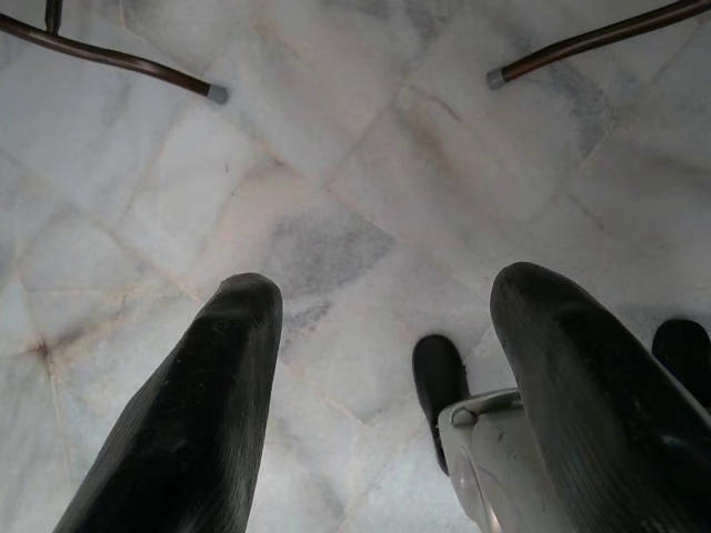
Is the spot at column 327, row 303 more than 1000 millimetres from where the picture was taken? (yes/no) no
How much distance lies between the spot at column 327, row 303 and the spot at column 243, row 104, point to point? 337 millimetres
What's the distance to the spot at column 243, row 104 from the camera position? 704 millimetres
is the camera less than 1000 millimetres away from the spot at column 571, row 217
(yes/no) yes
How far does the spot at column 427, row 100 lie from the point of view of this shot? 671 millimetres
